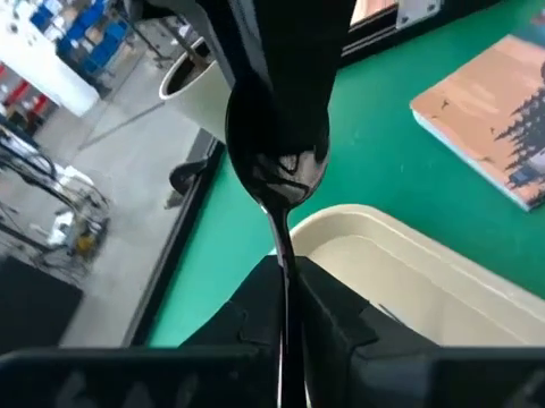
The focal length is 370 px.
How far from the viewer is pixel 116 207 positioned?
3327mm

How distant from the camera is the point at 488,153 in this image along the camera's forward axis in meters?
0.343

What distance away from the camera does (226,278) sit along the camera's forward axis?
44.5 centimetres

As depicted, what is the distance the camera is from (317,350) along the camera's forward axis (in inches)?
2.98

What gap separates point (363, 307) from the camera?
0.073m

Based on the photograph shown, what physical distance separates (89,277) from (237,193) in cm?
275.8

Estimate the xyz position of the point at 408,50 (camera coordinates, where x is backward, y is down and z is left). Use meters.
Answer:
(-0.529, -0.217, -0.191)

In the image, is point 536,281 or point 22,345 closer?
point 536,281

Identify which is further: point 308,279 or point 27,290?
point 27,290

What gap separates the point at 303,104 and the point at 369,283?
0.870ft

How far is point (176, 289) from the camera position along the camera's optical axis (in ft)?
1.588

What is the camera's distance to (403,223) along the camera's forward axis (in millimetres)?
334

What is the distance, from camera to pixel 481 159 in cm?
34.4

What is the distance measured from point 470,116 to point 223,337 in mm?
393

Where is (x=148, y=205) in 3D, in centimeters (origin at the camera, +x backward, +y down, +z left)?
(-299.6, 1.5, 103.2)

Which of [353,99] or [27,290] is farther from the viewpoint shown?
[27,290]

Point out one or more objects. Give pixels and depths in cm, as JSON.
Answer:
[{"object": "spoon", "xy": [278, 160], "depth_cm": 10.4}]

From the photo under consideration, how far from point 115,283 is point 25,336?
0.678 metres
